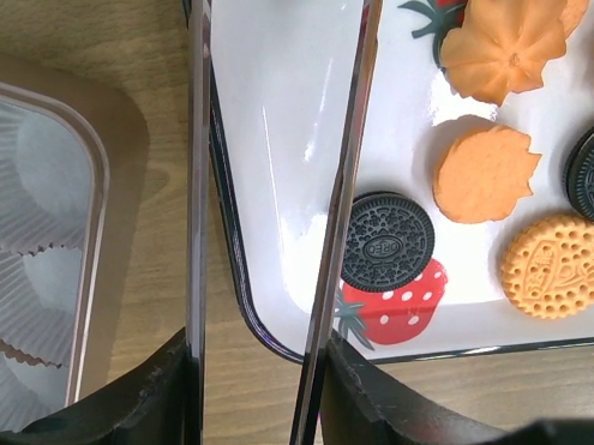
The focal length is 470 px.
jaw tip to the tray at x=283, y=44 distance: 11.7 centimetres.
jaw tip to the black cookie at x=390, y=239 distance: 8.9 centimetres.
jaw tip to the orange cookie at x=558, y=266 distance: 14.9 centimetres.
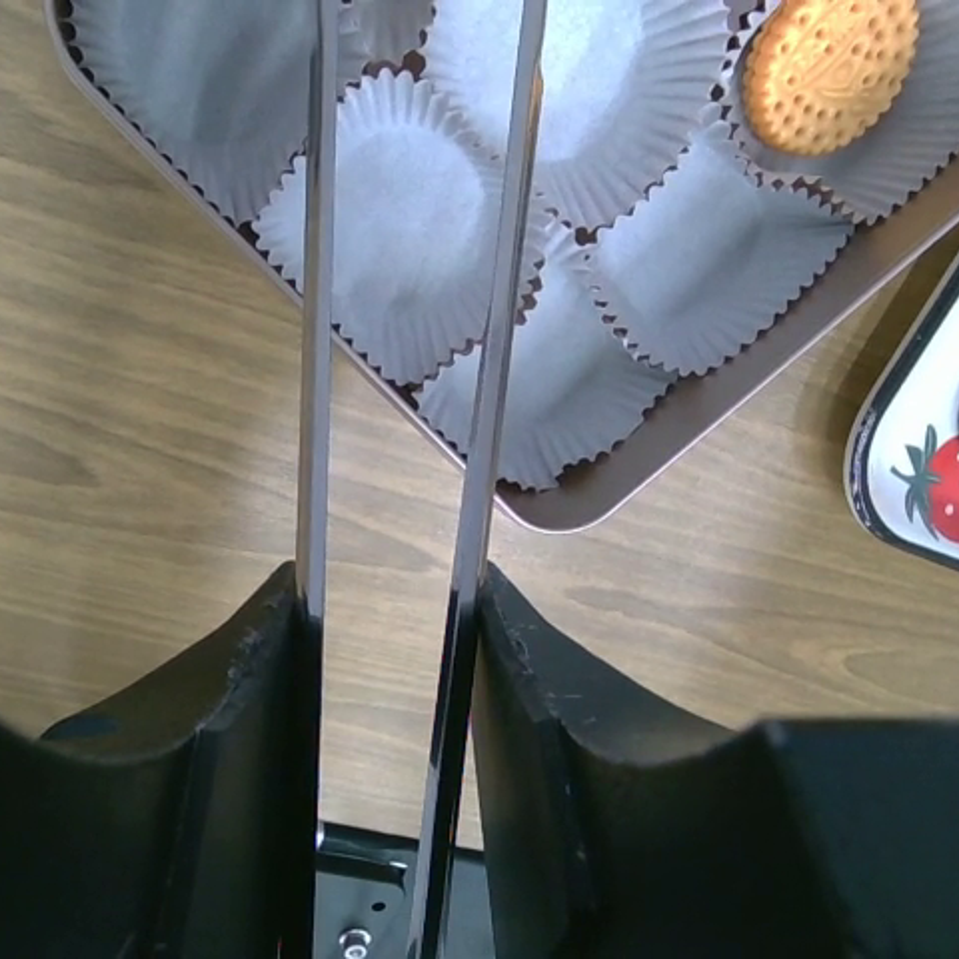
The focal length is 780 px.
jaw tip to the orange cookie at x=826, y=64 distance: 18.8 centimetres.
jaw tip to the tray at x=596, y=488 distance: 10.3 centimetres.
